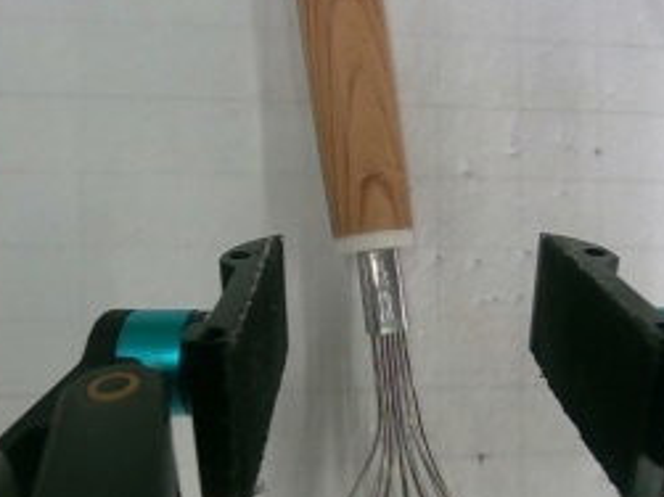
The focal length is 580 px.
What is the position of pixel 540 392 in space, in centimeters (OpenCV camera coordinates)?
(5.8, 4.0, 15.6)

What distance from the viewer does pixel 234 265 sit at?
8.9 centimetres

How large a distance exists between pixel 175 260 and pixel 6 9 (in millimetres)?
78

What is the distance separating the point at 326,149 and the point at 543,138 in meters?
0.06

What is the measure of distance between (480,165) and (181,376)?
0.360 feet

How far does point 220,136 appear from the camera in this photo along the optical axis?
0.503 ft

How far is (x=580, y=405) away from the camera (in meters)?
0.09

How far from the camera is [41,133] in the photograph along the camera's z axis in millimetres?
150

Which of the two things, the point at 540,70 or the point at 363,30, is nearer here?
the point at 363,30

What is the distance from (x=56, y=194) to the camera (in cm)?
15.0

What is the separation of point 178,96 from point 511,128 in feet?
0.30

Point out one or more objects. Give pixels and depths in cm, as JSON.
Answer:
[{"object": "handle", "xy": [353, 88], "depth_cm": 13.6}]

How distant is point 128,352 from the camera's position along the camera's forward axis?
0.08 m

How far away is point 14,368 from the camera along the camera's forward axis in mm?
147

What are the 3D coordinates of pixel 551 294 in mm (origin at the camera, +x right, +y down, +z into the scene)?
(37, 8, 96)

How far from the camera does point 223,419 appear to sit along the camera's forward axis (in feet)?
0.23
